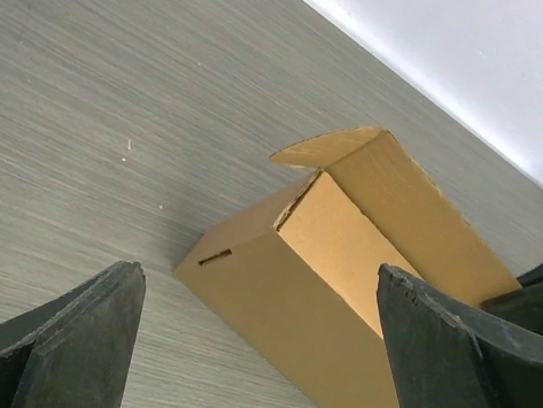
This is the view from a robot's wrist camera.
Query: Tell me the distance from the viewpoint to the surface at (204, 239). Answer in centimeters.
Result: I'd estimate 41.8 centimeters.
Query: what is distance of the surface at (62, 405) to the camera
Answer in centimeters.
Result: The camera is 8.8 centimeters from the surface at (62, 405).
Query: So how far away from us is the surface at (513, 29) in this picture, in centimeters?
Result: I'd estimate 71.0 centimeters.
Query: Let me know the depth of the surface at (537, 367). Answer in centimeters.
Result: Approximately 6.3 centimeters.
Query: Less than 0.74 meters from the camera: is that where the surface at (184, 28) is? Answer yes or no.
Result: yes
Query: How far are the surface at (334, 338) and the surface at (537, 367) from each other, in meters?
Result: The distance is about 0.272 meters.
